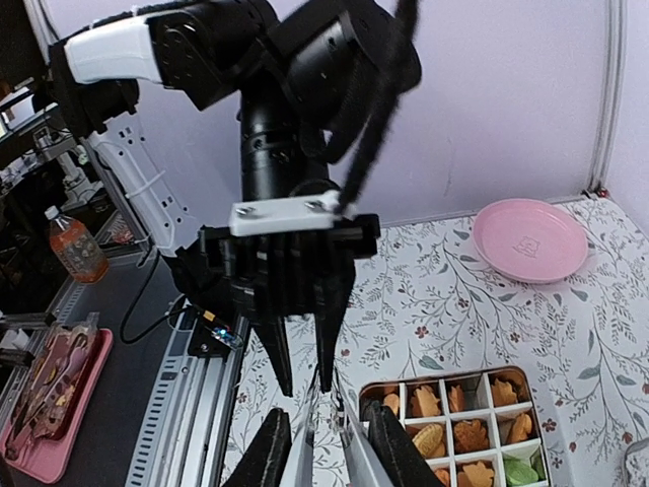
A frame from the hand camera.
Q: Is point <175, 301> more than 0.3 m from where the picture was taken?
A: Yep.
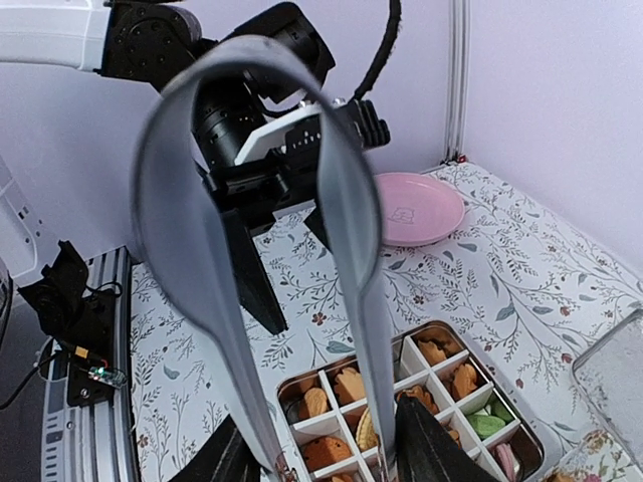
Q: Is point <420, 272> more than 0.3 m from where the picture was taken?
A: Yep.
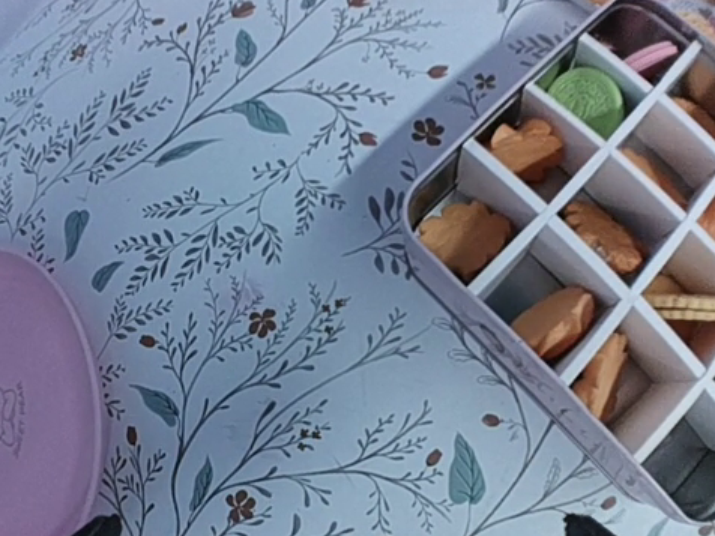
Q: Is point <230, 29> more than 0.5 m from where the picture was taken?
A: Nope.
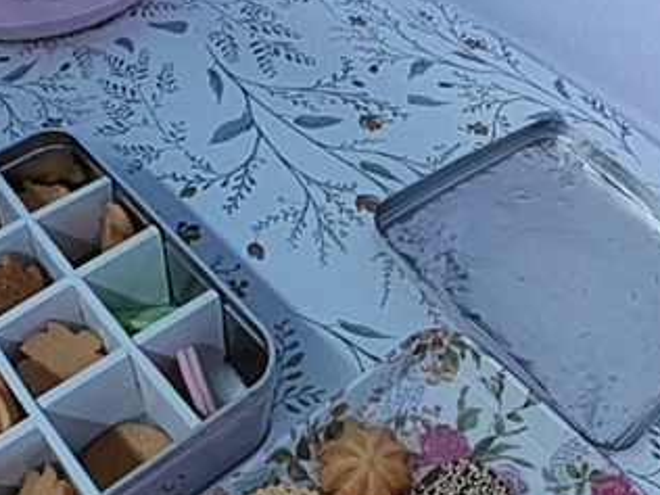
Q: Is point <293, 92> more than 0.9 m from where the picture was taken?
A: Nope.
